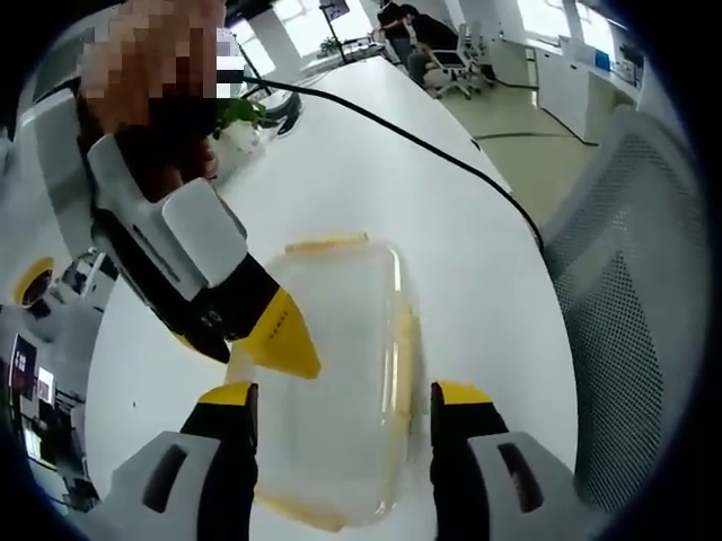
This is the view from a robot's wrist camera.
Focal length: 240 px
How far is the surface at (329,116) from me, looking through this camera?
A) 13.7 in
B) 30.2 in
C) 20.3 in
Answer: C
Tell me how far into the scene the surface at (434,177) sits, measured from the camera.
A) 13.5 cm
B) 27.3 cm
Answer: B
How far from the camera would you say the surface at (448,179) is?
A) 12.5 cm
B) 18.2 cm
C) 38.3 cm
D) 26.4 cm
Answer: D
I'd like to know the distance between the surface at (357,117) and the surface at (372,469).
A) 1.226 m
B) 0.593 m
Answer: B
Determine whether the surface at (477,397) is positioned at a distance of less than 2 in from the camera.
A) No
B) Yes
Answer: A
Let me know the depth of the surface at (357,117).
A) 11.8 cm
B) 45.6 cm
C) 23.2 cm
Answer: B
